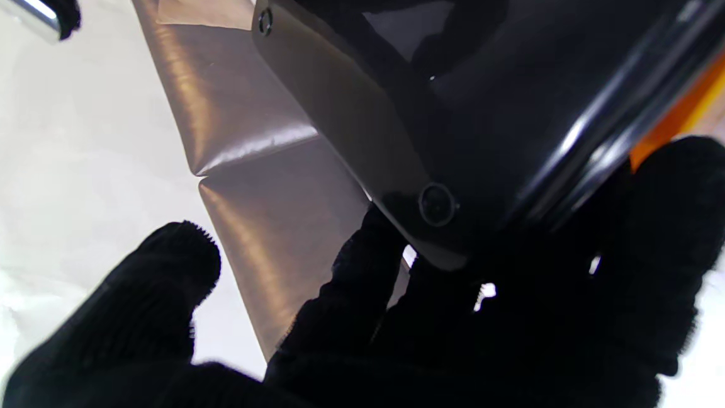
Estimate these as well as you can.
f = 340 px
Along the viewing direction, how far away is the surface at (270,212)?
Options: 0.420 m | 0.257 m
0.420 m
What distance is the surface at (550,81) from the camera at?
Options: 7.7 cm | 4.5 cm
7.7 cm
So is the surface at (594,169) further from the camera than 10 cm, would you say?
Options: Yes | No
No
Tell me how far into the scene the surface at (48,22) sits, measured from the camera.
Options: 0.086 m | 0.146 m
0.086 m
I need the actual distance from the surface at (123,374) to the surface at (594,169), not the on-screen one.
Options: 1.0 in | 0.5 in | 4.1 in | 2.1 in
4.1 in
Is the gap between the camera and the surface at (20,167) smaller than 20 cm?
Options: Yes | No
No
